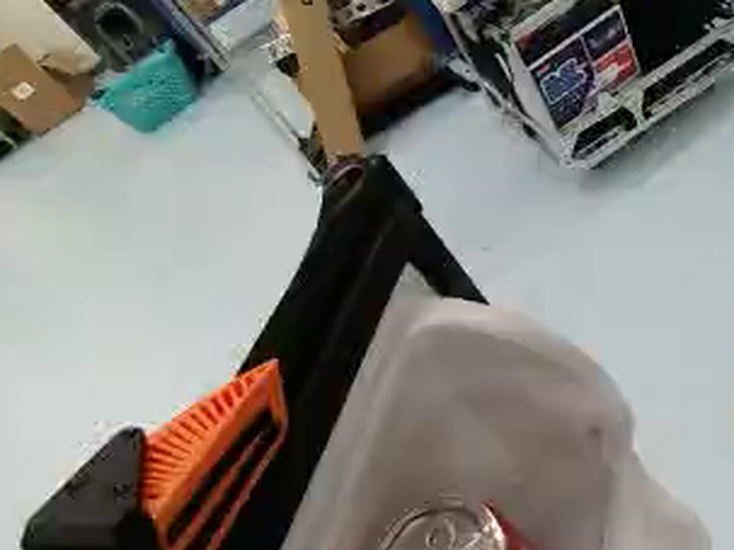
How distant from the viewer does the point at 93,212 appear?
3519 millimetres

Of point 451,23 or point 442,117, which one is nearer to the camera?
point 451,23

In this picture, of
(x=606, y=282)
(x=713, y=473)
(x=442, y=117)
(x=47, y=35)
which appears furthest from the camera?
(x=47, y=35)

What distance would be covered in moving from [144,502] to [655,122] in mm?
1433

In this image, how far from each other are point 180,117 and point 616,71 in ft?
10.683

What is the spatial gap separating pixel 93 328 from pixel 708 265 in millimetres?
2208

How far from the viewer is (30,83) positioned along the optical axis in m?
5.623

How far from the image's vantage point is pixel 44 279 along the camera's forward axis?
3.183 m

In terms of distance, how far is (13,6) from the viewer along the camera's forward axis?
244.92 inches

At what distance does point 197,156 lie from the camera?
10.619ft

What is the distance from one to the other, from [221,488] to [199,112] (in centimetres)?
389.8

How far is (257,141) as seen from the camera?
2.900 m

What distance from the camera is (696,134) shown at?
126.4 cm

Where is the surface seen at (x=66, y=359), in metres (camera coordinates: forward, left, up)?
(2.405, 1.044, -0.300)

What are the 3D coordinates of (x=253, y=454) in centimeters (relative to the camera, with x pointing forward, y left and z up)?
(18.1, 3.1, -5.1)

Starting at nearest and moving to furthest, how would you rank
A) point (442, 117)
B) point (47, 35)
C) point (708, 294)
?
point (708, 294), point (442, 117), point (47, 35)

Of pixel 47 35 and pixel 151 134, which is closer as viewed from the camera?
pixel 151 134

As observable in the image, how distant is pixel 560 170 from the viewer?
1.478 metres

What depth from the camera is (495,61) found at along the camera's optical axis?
1380 mm

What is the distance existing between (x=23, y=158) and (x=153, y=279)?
4091mm

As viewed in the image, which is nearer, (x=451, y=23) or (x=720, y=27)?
(x=720, y=27)

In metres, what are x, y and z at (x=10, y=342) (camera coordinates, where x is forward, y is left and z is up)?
(2.849, 1.448, -0.277)

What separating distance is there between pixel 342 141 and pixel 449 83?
488mm
